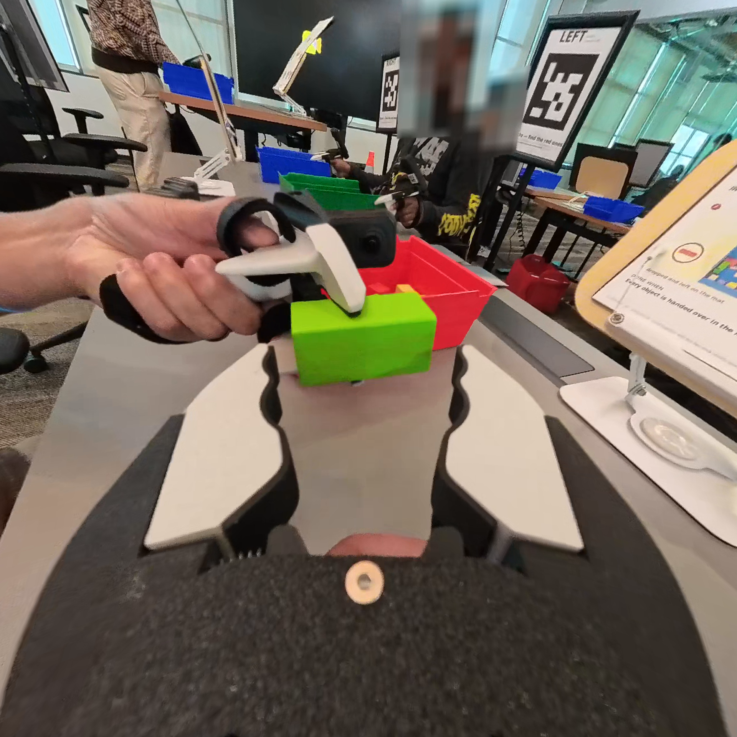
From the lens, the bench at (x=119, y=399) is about 30.4 cm away.
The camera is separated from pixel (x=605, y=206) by 200.2 cm.
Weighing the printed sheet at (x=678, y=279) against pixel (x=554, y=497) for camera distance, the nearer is pixel (x=554, y=497).
